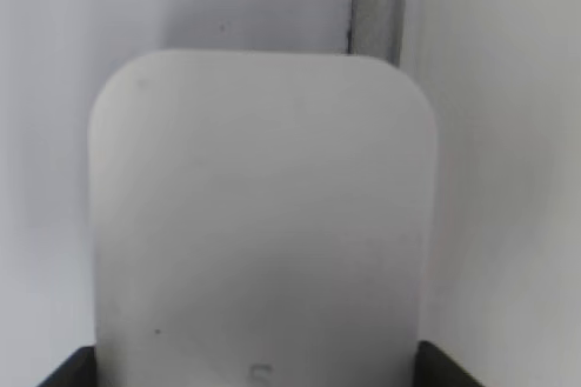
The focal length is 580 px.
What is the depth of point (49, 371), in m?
0.175
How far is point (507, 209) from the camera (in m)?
0.173
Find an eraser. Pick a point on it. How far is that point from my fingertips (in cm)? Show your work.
Where the fingertips would meet: pixel (253, 381), depth ~ 12.1 cm
Eraser: pixel (256, 235), depth ~ 10.2 cm
Ahead = object depth - fingertip depth = 10.2 - 12.1 = -1.9 cm
Right of the fingertips ~ 0.1 cm
Down from the fingertips ~ -3.0 cm
Straight-line distance = sqrt(ahead**2 + right**2 + down**2) = sqrt((-1.9)**2 + 0.1**2 + (-3.0)**2) = 3.6 cm
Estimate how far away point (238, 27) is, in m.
0.153
